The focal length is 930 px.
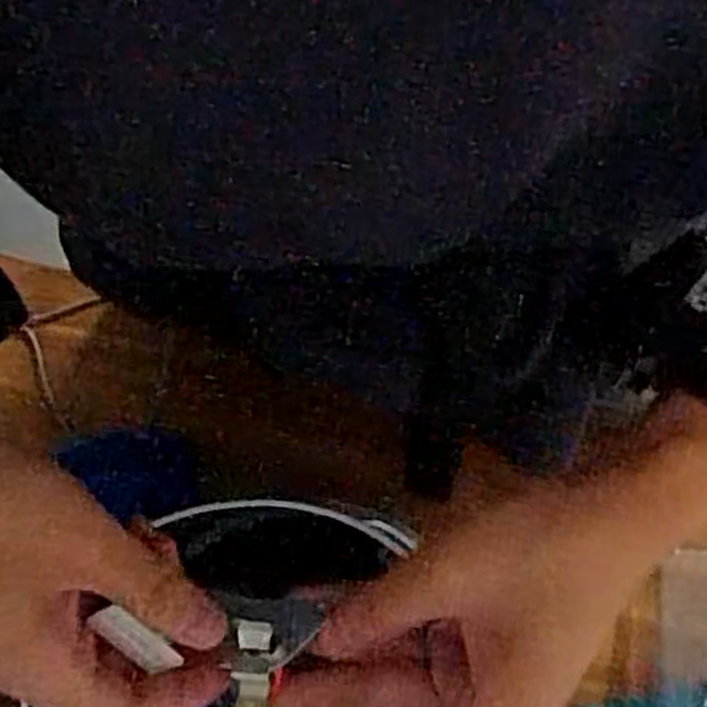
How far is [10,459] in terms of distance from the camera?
0.321 meters

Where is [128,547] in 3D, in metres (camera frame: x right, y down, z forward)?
(-0.079, 0.069, 0.326)

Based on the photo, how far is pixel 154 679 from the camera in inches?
13.20

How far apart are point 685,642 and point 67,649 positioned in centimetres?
43.8

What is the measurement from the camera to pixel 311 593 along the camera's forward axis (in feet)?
1.162

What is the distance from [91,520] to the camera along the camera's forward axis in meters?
0.324

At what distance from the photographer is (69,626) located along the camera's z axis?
0.317 m

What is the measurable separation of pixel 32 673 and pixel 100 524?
5.4 centimetres

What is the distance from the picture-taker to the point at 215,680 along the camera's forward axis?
0.341 meters

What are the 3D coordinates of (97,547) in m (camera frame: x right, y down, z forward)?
(-0.089, 0.068, 0.322)

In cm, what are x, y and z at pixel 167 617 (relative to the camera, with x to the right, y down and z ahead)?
(-6.5, 9.3, 32.2)

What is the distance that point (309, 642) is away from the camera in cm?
34.4

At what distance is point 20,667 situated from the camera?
0.311 meters

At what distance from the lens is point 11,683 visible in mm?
311
